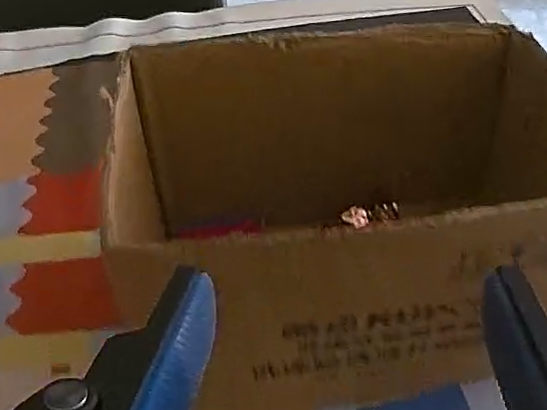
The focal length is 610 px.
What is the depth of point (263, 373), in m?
0.272
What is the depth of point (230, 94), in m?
0.341
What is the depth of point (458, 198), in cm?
42.9
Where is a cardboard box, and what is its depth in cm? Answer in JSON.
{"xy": [501, 162], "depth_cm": 39.4}
